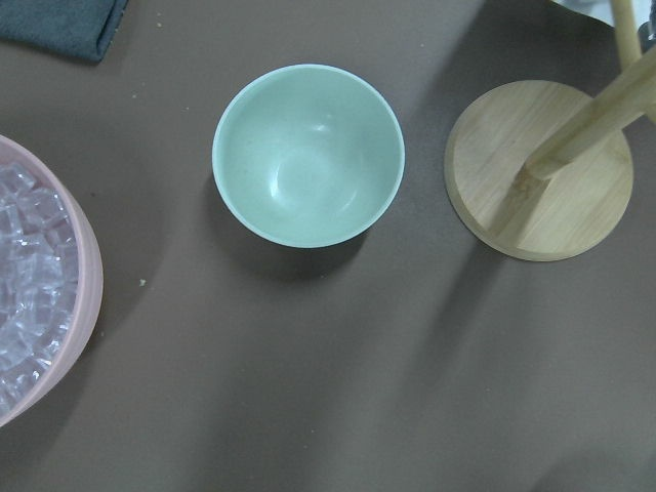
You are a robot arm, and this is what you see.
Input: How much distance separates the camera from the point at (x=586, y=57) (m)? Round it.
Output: 0.41 m or so.
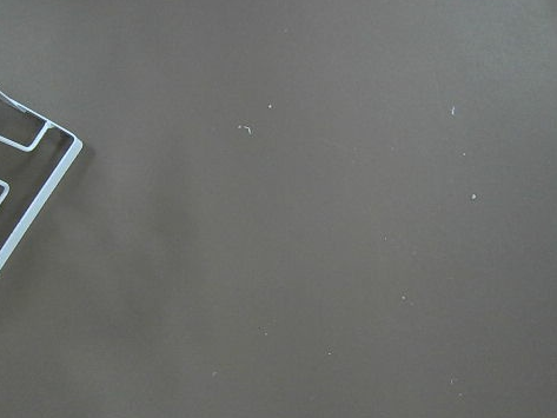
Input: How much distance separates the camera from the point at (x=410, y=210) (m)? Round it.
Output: 0.42 m or so.
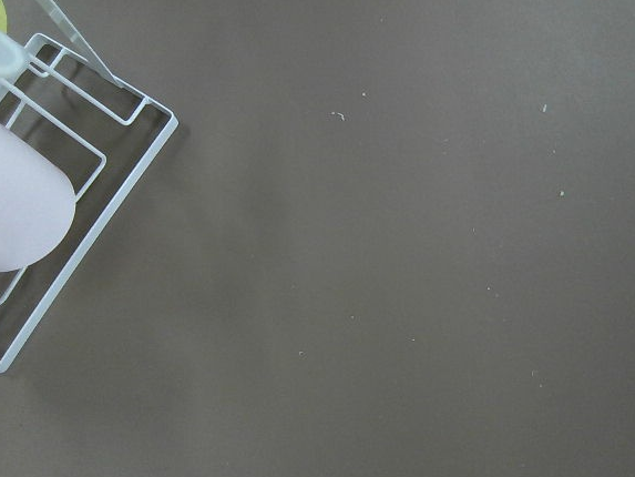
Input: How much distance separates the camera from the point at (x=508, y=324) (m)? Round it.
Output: 0.38 m or so.
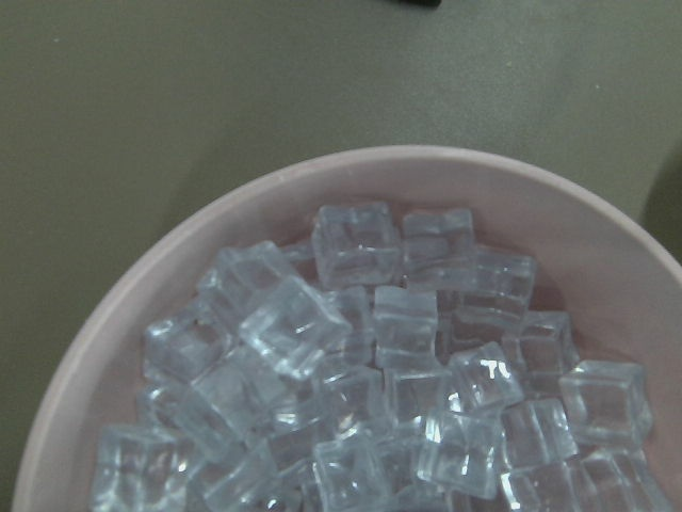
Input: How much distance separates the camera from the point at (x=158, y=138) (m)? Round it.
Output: 0.22 m or so.
